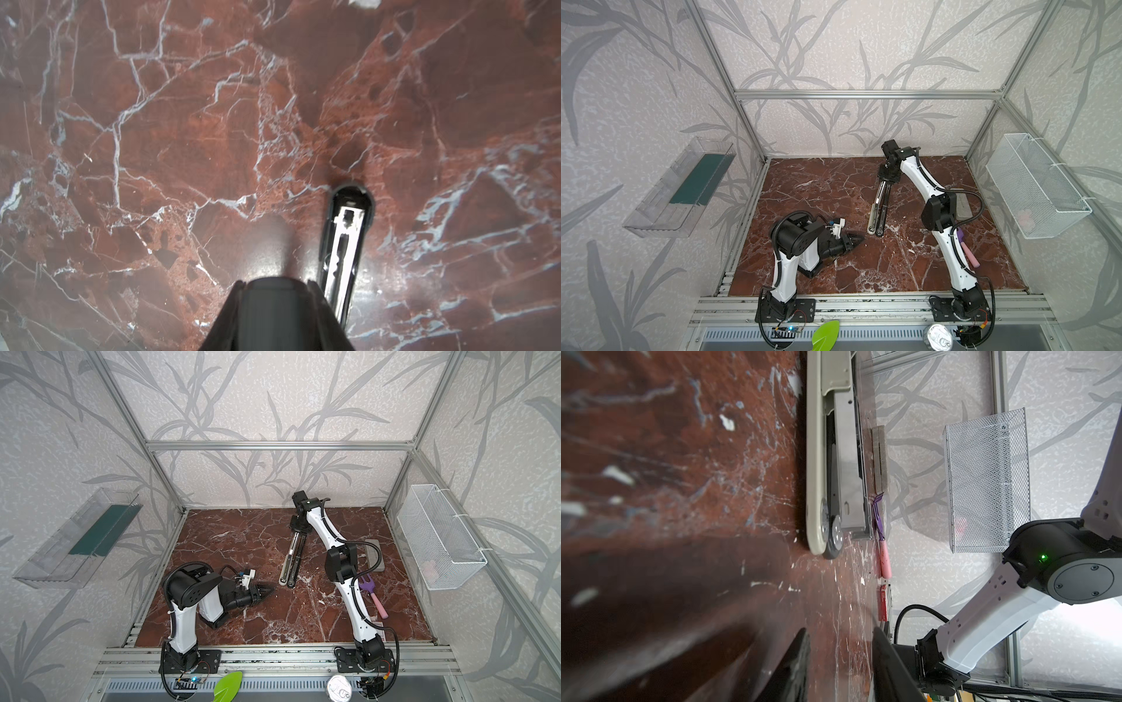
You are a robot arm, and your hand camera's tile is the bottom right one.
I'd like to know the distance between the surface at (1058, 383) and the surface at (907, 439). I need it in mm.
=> 419 mm.
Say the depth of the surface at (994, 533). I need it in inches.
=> 22.8 in.
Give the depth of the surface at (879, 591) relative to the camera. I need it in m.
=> 0.467 m.
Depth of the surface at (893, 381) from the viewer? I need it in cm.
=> 68.4 cm.
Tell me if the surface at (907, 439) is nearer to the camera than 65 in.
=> Yes.
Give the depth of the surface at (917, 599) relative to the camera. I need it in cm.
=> 71.6 cm.
